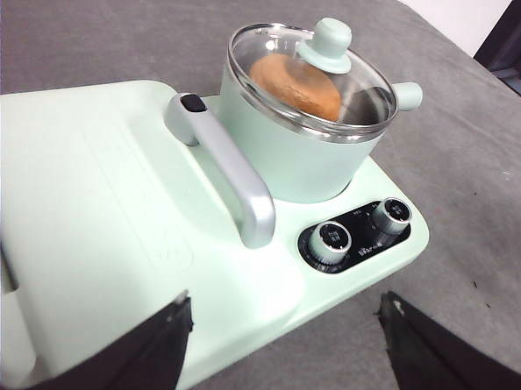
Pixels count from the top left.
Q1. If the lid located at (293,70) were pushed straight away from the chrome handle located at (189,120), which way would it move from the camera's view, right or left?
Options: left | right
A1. right

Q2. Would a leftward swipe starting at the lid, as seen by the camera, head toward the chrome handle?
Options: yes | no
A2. yes

